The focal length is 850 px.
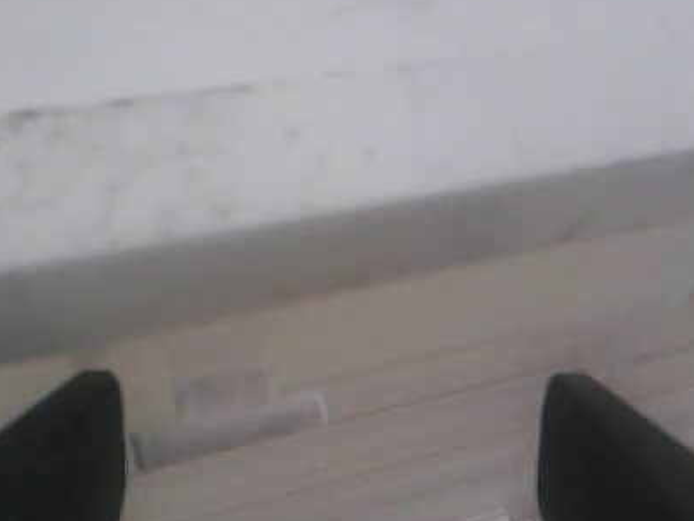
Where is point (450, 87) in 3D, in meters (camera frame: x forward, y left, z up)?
(0.100, -0.012, 0.020)

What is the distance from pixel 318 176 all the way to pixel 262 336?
0.040 m

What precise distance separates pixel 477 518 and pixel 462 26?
0.194 m

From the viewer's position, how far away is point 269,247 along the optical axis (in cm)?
9.0

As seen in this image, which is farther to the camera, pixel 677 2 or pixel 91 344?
pixel 677 2

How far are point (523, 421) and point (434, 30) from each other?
11.5cm

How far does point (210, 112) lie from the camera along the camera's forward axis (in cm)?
9.2

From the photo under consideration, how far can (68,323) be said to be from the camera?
8.9cm

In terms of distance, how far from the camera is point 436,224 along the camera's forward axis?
9.8 cm

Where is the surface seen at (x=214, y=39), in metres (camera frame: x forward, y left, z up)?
(0.110, 0.017, 0.028)

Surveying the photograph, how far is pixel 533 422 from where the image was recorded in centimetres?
20.6

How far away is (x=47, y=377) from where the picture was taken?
0.376 feet

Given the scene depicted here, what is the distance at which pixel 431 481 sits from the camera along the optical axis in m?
0.219

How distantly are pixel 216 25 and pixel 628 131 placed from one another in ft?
0.176

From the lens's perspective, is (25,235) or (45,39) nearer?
(25,235)

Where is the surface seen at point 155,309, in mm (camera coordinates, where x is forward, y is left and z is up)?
(93, 21, -5)

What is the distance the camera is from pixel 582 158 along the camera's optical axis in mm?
98

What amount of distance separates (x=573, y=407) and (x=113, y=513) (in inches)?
2.44

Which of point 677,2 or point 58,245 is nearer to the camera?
point 58,245

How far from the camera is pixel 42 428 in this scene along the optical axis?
0.095 metres

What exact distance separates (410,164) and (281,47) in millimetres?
28
